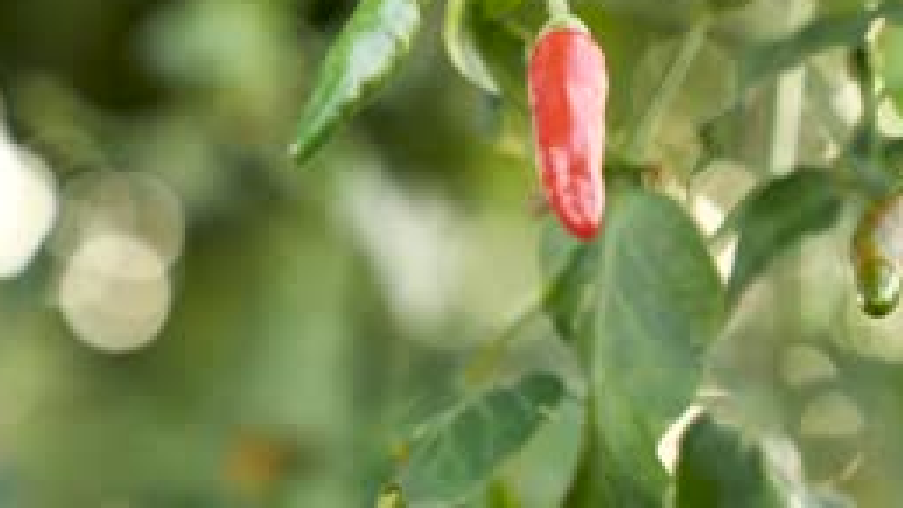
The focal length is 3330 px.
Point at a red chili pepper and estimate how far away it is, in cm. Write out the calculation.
Position in the image: (568, 124)
Endpoints: (561, 22), (579, 236)
Apparent size = √((579 − 561)² + (236 − 22)²) = 215 px
Real size ≈ 3.3 cm
Depth = focal length × real size / apparent size = 3330 × 3.3 / 215 = 51.1 cm
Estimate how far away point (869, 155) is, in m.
0.606
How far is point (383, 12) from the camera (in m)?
0.499
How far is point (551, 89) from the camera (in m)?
0.516
